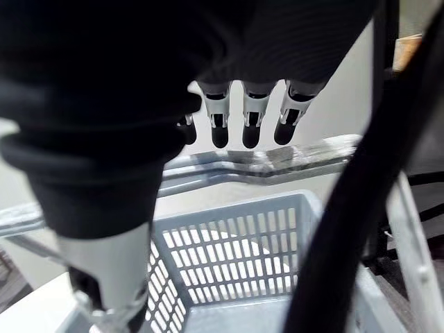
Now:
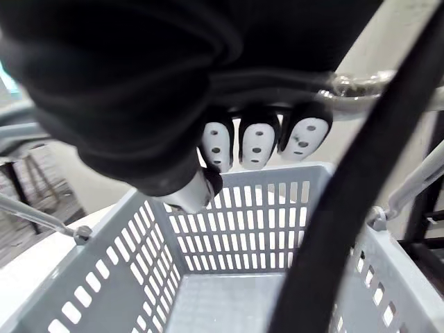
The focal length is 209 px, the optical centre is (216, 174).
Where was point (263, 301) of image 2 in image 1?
out of view
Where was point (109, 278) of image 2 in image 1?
out of view
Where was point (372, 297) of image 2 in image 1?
out of view
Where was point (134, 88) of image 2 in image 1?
on the gripper
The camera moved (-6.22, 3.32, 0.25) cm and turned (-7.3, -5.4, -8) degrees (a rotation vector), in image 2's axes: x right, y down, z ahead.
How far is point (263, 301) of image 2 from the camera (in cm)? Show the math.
In image 1: out of view, so can't triangulate
Depth ≈ 29.7 cm
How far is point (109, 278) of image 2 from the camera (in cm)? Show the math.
In image 1: out of view, so can't triangulate
Depth ≈ 20.2 cm
